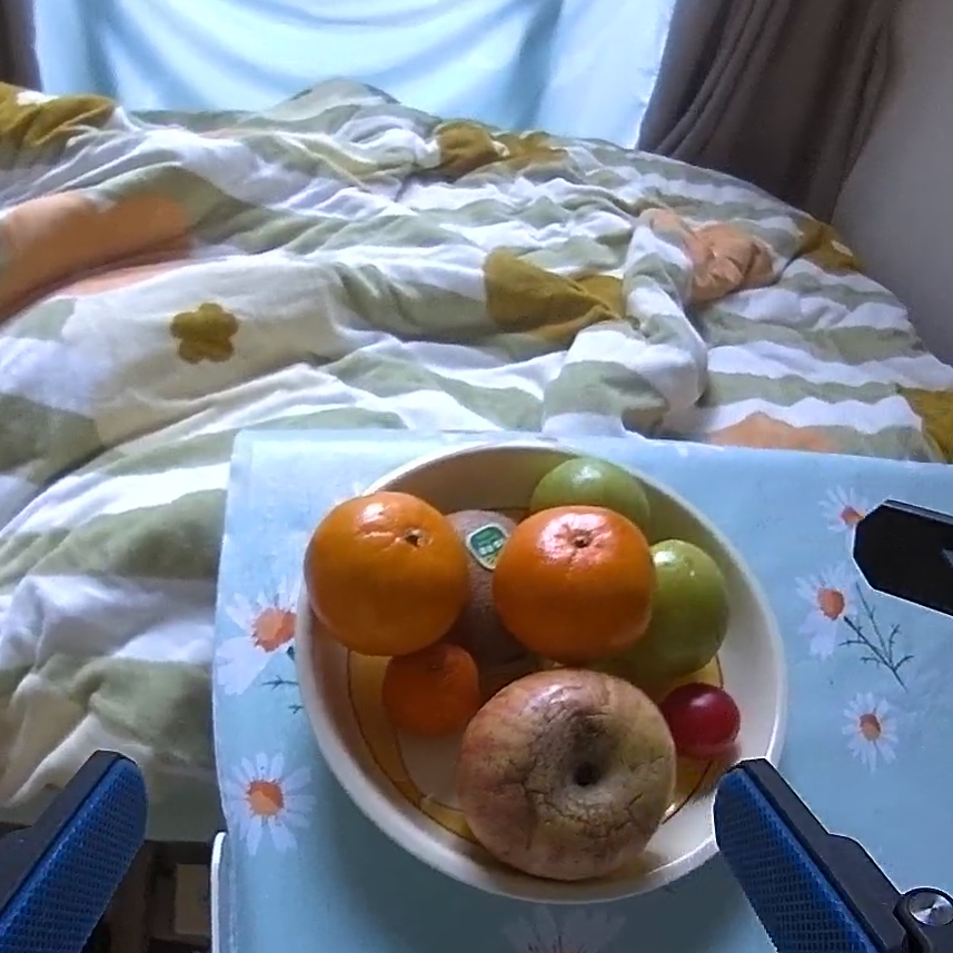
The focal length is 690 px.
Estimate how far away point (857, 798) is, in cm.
26.5
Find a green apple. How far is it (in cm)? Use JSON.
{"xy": [583, 478], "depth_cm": 28.2}
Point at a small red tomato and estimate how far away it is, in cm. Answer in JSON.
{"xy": [701, 715], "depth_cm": 24.8}
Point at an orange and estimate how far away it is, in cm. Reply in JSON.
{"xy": [577, 569], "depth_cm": 22.2}
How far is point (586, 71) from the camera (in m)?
1.192
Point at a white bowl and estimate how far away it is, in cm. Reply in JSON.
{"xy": [379, 780], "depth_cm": 23.4}
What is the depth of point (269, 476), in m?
0.330
